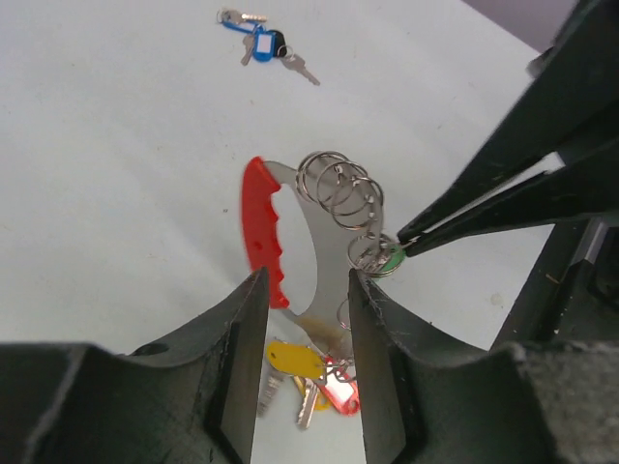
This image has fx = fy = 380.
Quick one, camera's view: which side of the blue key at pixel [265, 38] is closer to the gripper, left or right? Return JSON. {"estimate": "right"}
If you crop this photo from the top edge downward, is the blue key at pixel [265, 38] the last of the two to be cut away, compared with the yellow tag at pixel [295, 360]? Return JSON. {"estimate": "no"}
